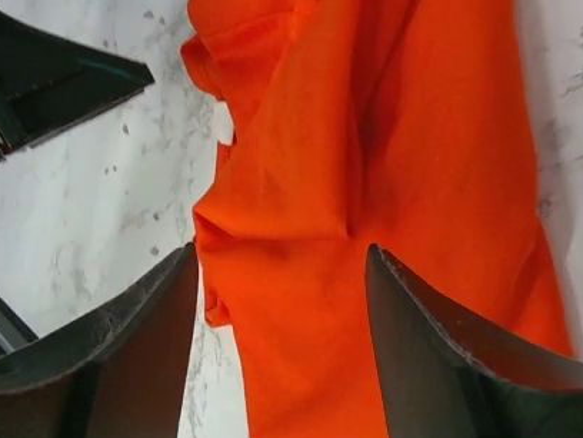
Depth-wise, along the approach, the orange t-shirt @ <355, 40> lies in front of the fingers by 13.4 cm.
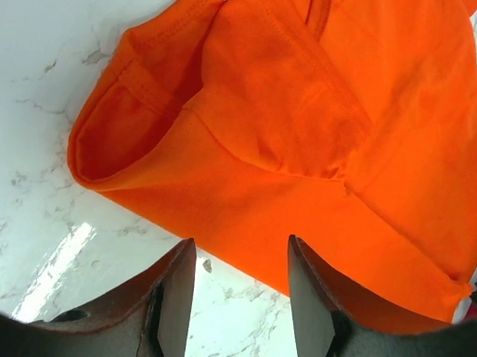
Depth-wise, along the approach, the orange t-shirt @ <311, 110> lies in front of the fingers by 14.3 cm.
